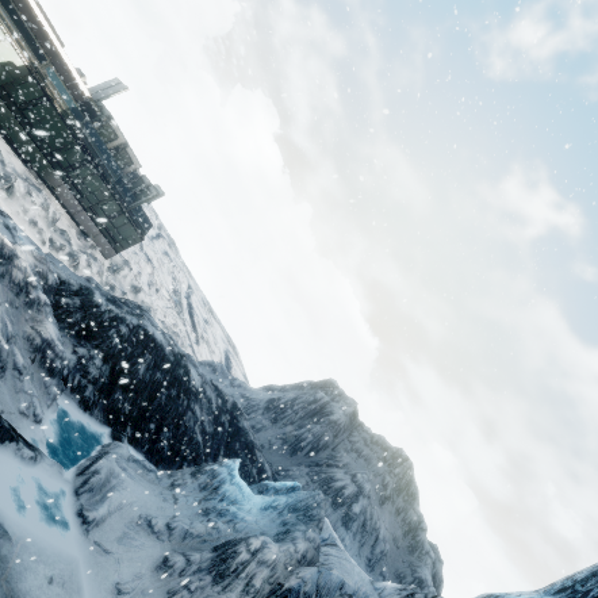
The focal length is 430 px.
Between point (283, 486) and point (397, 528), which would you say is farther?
point (397, 528)

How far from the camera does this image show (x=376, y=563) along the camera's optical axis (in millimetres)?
30606

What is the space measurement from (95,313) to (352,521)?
69.7 ft

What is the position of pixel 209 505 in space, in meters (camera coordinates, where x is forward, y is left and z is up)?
(13.85, 2.54, -6.02)

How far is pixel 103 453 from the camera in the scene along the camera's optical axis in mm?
13144

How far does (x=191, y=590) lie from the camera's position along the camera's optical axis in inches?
434

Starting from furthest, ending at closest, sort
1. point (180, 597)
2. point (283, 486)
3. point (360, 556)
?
point (360, 556) → point (283, 486) → point (180, 597)

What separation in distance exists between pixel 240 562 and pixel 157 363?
9.80m

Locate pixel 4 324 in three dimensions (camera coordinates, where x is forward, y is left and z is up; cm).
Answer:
(1159, 709, -52)

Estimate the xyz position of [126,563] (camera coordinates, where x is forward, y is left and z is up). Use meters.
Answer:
(11.06, 3.84, -5.98)

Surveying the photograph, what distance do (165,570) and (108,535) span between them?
1.59 meters

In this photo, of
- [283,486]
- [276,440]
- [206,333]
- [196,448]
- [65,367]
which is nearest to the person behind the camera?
[65,367]

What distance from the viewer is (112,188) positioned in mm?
26834

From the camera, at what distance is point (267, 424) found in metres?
35.3

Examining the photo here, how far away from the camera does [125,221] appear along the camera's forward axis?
28.0 m

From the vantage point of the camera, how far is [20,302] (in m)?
12.8

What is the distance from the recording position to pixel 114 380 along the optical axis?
16973 mm

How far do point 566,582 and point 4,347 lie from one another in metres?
22.8

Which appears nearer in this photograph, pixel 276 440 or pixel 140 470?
pixel 140 470

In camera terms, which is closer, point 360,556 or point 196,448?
point 196,448

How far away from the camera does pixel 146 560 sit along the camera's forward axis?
450 inches

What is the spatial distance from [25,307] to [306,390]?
31.6 metres

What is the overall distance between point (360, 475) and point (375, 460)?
6.46m
